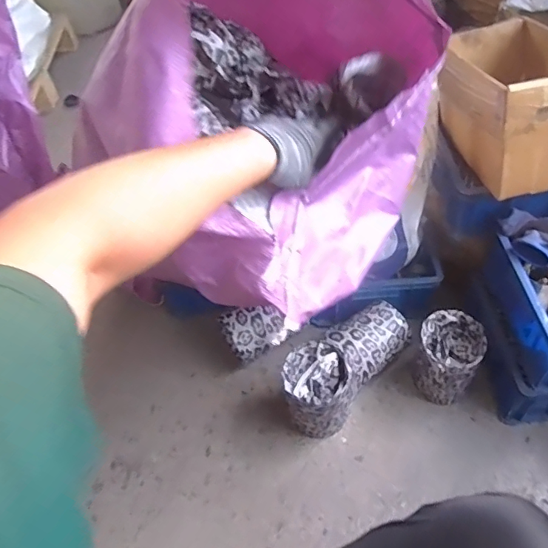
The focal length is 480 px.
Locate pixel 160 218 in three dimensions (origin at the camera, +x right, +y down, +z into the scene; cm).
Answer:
(-9.4, -5.0, 43.2)

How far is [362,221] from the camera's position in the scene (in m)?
0.674

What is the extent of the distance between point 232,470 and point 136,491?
0.563 feet

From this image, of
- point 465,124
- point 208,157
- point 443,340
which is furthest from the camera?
point 443,340

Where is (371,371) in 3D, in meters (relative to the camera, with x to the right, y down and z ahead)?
(0.196, 0.189, 0.938)

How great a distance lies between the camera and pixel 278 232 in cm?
58.9

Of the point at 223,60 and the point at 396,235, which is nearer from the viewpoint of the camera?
the point at 223,60

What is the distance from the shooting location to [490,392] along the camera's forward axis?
0.928 metres

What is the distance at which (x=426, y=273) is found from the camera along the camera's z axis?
3.281 ft

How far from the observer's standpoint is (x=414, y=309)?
3.311ft

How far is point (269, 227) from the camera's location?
59.1 centimetres

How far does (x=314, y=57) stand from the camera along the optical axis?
76.3 centimetres

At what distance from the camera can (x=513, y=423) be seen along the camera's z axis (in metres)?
0.906

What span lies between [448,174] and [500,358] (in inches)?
15.04

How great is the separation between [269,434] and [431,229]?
1.832 ft

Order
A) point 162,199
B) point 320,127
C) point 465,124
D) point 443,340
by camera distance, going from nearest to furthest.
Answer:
1. point 162,199
2. point 320,127
3. point 465,124
4. point 443,340

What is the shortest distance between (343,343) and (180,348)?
1.376 feet

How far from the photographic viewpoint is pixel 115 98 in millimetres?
581

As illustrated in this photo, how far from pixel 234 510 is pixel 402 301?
0.505 metres

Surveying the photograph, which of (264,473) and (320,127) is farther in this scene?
(264,473)

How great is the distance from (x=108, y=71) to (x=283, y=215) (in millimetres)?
264

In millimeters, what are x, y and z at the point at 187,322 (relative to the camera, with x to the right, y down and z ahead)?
(-189, 108, 1167)

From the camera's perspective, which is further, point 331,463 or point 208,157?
point 331,463
